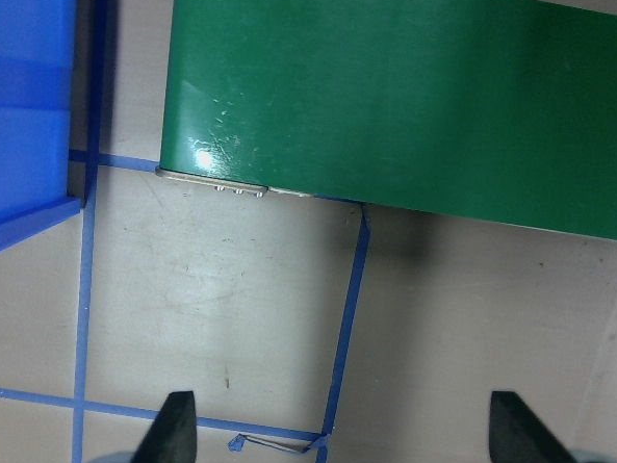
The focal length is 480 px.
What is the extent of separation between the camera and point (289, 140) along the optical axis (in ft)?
1.094

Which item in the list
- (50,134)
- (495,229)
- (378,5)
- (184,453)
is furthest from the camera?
(495,229)

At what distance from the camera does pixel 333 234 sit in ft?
1.394

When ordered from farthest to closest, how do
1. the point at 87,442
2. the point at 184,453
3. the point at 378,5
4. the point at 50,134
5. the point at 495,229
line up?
1. the point at 87,442
2. the point at 495,229
3. the point at 50,134
4. the point at 378,5
5. the point at 184,453

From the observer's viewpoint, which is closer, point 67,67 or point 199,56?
point 199,56

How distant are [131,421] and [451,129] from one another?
0.401m

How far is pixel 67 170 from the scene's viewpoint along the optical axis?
402 millimetres

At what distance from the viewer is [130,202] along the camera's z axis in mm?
419

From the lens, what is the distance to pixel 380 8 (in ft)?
1.027

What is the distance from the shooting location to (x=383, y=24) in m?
0.315

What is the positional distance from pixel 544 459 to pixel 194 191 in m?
0.352

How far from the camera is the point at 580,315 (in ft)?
1.448

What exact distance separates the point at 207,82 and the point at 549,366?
396 mm

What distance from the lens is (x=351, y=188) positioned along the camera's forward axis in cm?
34.0

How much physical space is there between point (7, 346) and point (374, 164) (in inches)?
15.09

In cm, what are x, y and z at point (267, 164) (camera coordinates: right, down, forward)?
(-2.8, -4.7, 33.7)

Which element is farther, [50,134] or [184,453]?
[50,134]

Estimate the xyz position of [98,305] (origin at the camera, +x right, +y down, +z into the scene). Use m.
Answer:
(-0.193, 0.068, 0.444)

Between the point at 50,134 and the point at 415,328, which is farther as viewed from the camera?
the point at 415,328

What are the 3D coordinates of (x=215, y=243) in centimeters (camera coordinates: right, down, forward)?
(-8.2, 1.1, 42.8)

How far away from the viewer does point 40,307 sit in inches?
17.52

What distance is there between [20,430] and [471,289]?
18.04 inches

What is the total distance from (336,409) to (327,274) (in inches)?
5.46
